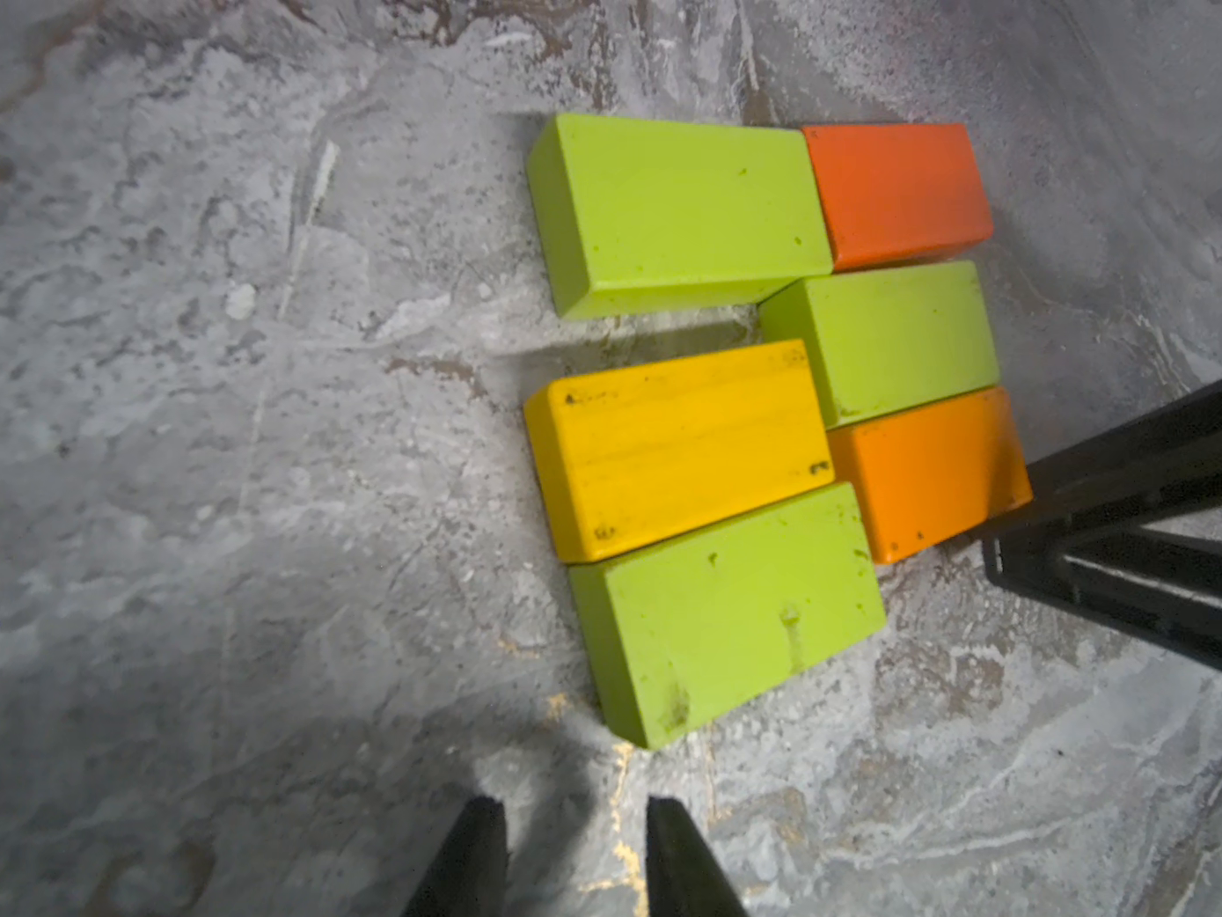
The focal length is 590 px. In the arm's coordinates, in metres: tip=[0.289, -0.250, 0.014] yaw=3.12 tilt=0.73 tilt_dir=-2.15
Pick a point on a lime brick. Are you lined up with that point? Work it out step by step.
Lime brick: pixel (896, 335)
Where the gripper would land if it went straight down: (560, 818)
Error right in the image ≈ 0.070 m
Error up in the image ≈ 0.087 m
Image right, in the arm's axes = (cos(yaw), sin(yaw)) = (cos(3.12), sin(3.12)) = (-1.000, 0.022)
Image up, in the arm's axes = (-sin(yaw), cos(yaw)) = (-0.022, -1.000)
Move = error right * image right + error up * image up = 0.070 * (-1.000, 0.022) + 0.087 * (-0.022, -1.000) = (-0.072, -0.085) m
New position = tip + move = (0.289, -0.250) + (-0.072, -0.085) = (0.217, -0.335) m
Distance to move = sqrt((-0.072)^2 + (-0.085)^2) = 0.111 m
Lined up (within 0.02 m)? 0.111 >= 0.02, so no
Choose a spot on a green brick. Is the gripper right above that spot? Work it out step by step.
Green brick: pixel (720, 610)
Where the gripper would land if it went straight down: (560, 818)
Error right in the image ≈ 0.023 m
Error up in the image ≈ 0.034 m
Image right, in the arm's axes = (cos(yaw), sin(yaw)) = (cos(3.12), sin(3.12)) = (-1.000, 0.022)
Image up, in the arm's axes = (-sin(yaw), cos(yaw)) = (-0.022, -1.000)
Move = error right * image right + error up * image up = 0.023 * (-1.000, 0.022) + 0.034 * (-0.022, -1.000) = (-0.024, -0.033) m
New position = tip + move = (0.289, -0.250) + (-0.024, -0.033) = (0.265, -0.283) m
Distance to move = sqrt((-0.024)^2 + (-0.033)^2) = 0.041 m
Lined up (within 0.02 m)? 0.041 >= 0.02, so no
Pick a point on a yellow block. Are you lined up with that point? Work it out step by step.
Yellow block: pixel (673, 445)
Where the gripper would land if it went straight down: (560, 818)
Error right in the image ≈ 0.014 m
Error up in the image ≈ 0.059 m
Image right, in the arm's axes = (cos(yaw), sin(yaw)) = (cos(3.12), sin(3.12)) = (-1.000, 0.022)
Image up, in the arm's axes = (-sin(yaw), cos(yaw)) = (-0.022, -1.000)
Move = error right * image right + error up * image up = 0.014 * (-1.000, 0.022) + 0.059 * (-0.022, -1.000) = (-0.015, -0.059) m
New position = tip + move = (0.289, -0.250) + (-0.015, -0.059) = (0.274, -0.309) m
Distance to move = sqrt((-0.015)^2 + (-0.059)^2) = 0.061 m
Lined up (within 0.02 m)? 0.061 >= 0.02, so no
